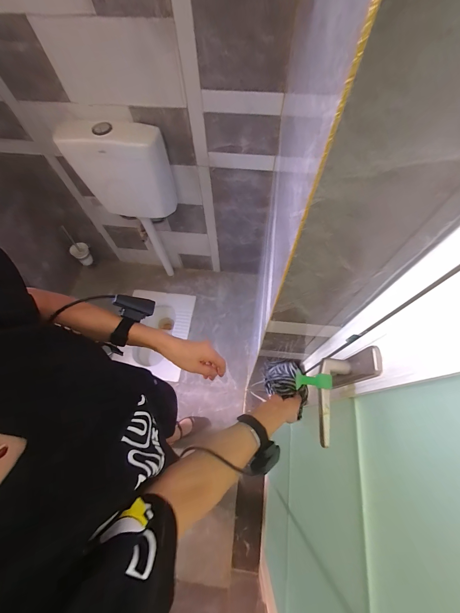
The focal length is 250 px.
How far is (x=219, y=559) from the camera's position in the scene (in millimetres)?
1101

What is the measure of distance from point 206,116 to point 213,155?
0.135 meters

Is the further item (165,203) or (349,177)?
(165,203)

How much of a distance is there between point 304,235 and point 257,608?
128.0 centimetres

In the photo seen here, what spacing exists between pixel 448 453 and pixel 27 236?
1901mm

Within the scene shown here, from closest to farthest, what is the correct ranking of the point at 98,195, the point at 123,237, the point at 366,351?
1. the point at 366,351
2. the point at 98,195
3. the point at 123,237

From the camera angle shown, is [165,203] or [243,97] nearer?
[243,97]

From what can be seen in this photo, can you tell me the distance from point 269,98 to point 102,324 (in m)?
0.804

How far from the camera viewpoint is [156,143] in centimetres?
85.0

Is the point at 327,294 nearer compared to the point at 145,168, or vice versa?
the point at 327,294

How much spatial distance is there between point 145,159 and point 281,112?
48.6cm

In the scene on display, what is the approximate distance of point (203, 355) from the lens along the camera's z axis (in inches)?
18.78

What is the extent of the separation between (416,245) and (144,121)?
960mm

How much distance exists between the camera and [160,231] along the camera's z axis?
1.444 metres

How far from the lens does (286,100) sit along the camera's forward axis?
743 mm

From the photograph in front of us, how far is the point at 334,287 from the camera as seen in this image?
12.05 inches

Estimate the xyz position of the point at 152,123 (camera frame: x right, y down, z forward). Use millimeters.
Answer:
(-265, -626, 851)

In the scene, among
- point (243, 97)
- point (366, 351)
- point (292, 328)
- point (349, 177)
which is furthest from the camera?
point (243, 97)

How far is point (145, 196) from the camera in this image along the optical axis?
3.333 feet

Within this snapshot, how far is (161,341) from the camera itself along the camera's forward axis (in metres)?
0.456

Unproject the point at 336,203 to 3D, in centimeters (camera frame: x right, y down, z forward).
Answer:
(8.3, -8.0, 19.4)

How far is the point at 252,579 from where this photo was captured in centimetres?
104.3

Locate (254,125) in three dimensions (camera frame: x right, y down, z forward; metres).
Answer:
(0.082, -0.600, 0.821)
